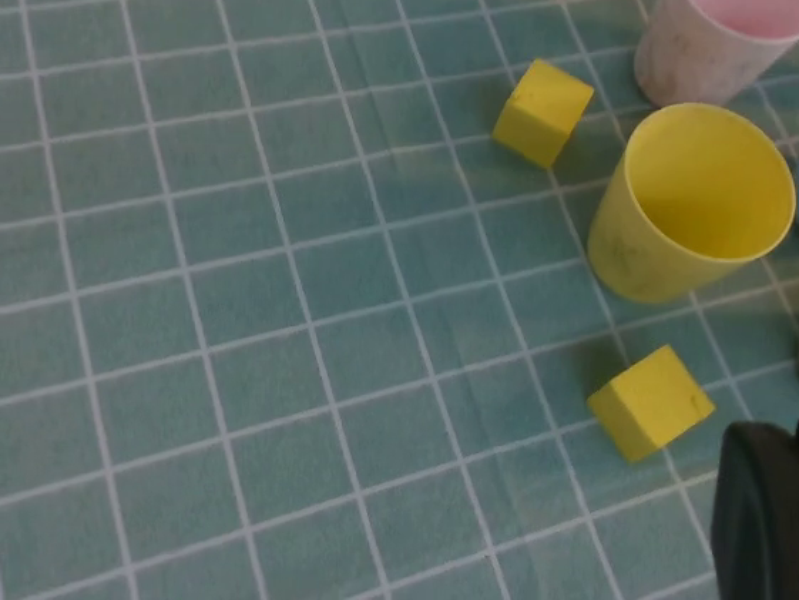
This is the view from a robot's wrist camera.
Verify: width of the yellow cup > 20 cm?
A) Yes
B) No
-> B)
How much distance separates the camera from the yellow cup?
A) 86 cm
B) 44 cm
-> B)
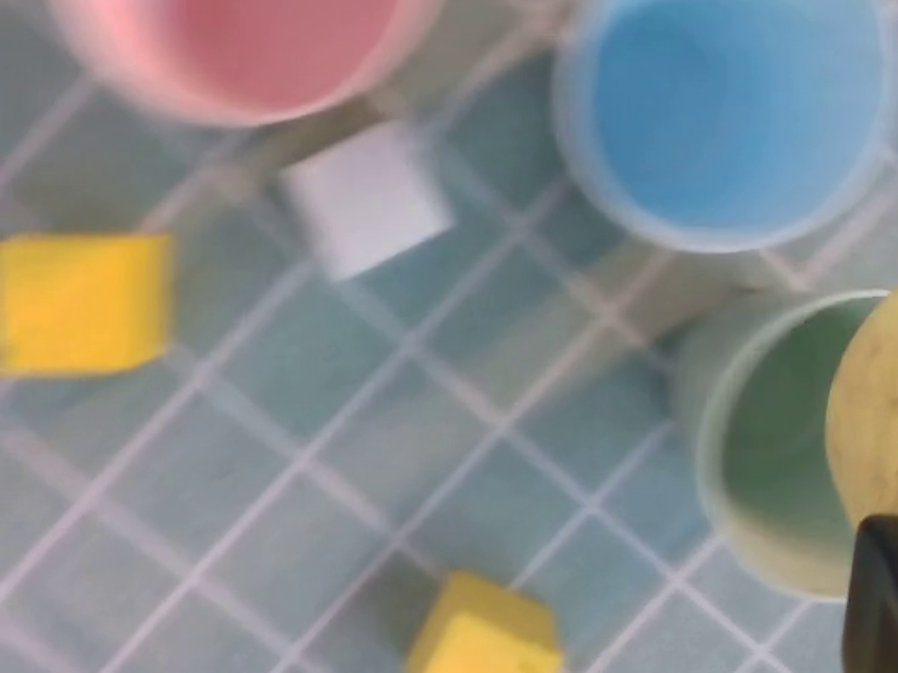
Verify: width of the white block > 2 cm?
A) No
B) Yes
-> B)
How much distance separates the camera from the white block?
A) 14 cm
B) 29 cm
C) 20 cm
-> B)
